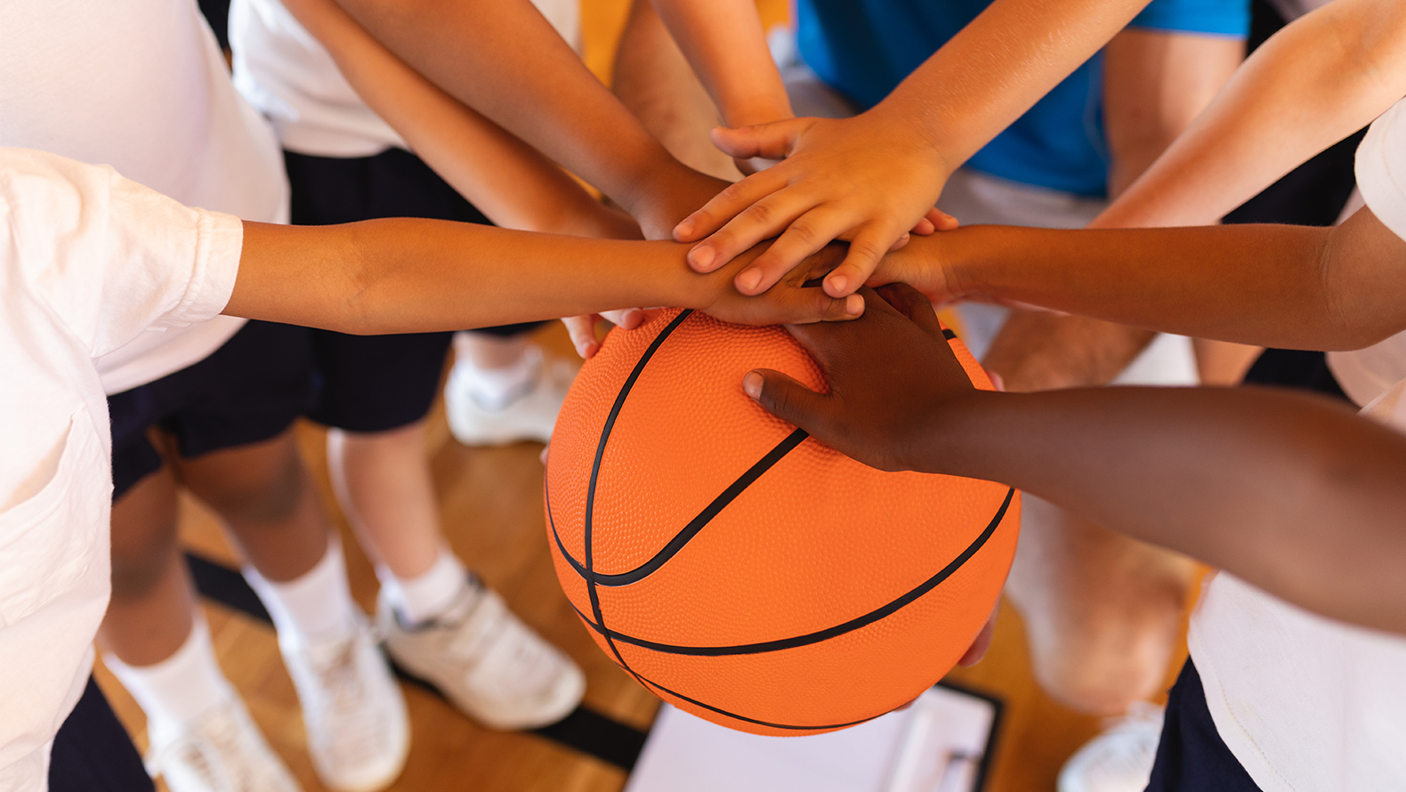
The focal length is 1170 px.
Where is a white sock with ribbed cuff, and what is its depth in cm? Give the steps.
Pixel: (176, 680)
Endpoints: (124, 687), (224, 673)
Span in pixels = √((224 − 124)² + (687 − 673)²) = 101 px
Physical span ≈ 8.0 cm
Depth = focal length × physical span / span in pixels = 1170 × 8.0 / 101 = 92.7 cm
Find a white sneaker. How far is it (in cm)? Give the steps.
Pixel: (485, 661)
Endpoints: (377, 610), (579, 702)
Span in pixels = √((579 − 377)² + (702 − 610)²) = 222 px
Physical span ≈ 19.6 cm
Depth = focal length × physical span / span in pixels = 1170 × 19.6 / 222 = 103.3 cm
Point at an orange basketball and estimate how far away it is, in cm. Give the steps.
Pixel: (761, 537)
Endpoints: (559, 419), (959, 656)
Span in pixels = √((959 − 559)² + (656 − 419)²) = 465 px
Physical span ≈ 23.8 cm
Depth = focal length × physical span / span in pixels = 1170 × 23.8 / 465 = 59.9 cm
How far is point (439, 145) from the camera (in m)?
0.73
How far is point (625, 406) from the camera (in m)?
0.61
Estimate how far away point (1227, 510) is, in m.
0.47
